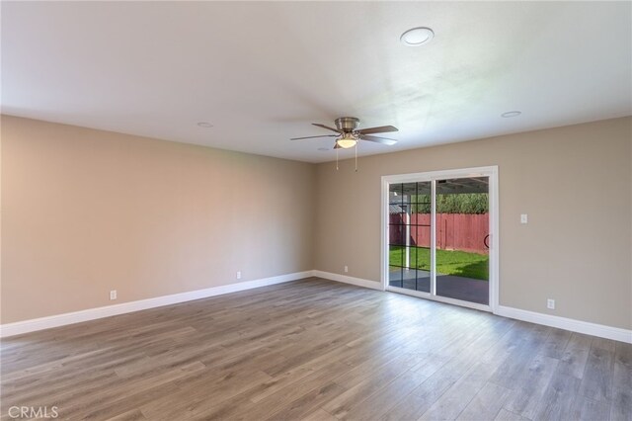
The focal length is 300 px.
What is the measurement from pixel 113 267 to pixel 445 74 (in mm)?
4857

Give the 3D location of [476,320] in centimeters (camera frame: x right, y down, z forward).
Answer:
(224, 154, 420)

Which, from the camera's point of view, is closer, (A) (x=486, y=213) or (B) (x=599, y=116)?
(B) (x=599, y=116)

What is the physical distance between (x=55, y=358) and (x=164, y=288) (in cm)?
182

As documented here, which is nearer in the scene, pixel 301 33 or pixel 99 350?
pixel 301 33

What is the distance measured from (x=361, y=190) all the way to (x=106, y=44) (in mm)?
4859

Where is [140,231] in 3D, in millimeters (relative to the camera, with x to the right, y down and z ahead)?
(-2704, 328, 4633)

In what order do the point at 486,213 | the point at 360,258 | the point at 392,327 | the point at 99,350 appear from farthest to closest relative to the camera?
the point at 360,258, the point at 486,213, the point at 392,327, the point at 99,350

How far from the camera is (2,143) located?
3584mm

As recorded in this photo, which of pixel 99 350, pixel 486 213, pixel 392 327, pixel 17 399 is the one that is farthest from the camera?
pixel 486 213

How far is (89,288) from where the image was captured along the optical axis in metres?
4.18

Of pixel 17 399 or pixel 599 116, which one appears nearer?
pixel 17 399

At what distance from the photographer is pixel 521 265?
4.27 meters

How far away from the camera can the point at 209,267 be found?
5387 millimetres

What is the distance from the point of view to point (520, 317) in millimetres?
4250

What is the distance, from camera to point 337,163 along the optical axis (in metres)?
6.71

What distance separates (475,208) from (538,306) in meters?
1.61

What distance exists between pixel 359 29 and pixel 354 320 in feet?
11.6

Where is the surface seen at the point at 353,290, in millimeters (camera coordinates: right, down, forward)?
(726, 1559, 5891)

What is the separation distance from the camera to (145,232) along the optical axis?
468 cm

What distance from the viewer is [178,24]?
1873mm

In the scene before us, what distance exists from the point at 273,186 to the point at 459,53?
462cm

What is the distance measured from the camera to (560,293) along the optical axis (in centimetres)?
396
